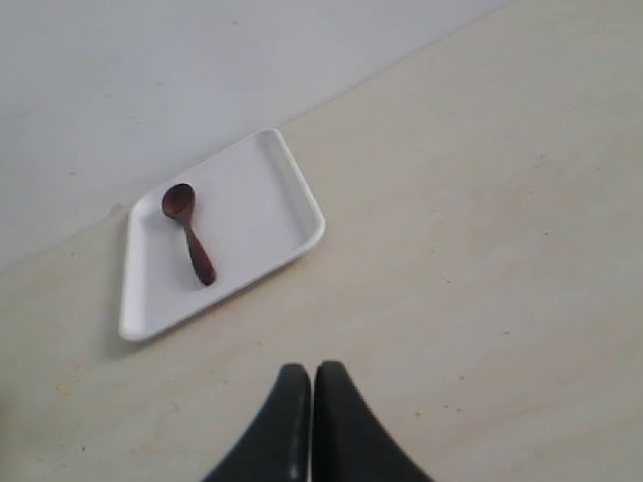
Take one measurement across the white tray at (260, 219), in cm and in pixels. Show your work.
Real size ≈ 19.5 cm
Opposite edges: (124, 279), (303, 180)
Apparent size = √((303 − 124)² + (279 − 180)²) = 205 px
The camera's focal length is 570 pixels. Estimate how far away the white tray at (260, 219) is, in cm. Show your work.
Distance = focal length × real size / apparent size = 570 × 19.5 / 205 = 54.2 cm
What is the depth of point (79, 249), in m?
0.663
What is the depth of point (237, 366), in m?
0.400
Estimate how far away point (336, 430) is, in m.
0.088
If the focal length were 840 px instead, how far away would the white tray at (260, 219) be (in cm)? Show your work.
Distance = focal length × real size / apparent size = 840 × 19.5 / 205 = 79.9 cm
